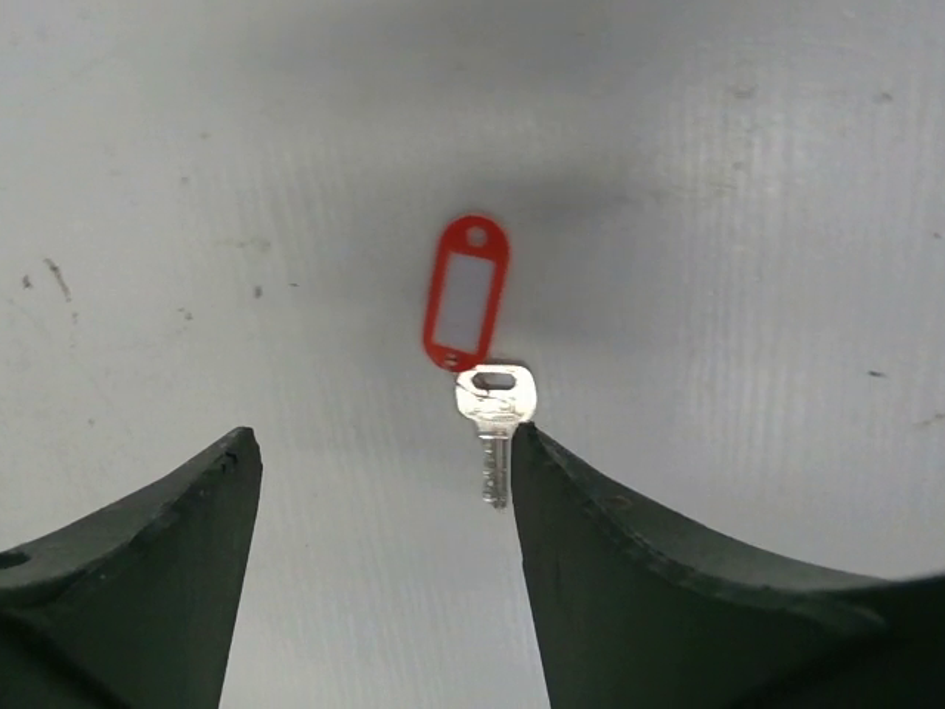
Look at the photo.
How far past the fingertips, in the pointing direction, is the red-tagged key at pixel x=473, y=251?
Along the gripper's pointing direction, the red-tagged key at pixel x=473, y=251 lies ahead of the fingertips by 0.063 metres.
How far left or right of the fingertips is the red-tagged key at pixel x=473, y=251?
Laterally, the red-tagged key at pixel x=473, y=251 lies away from the gripper tips by 0.026 metres to the right.
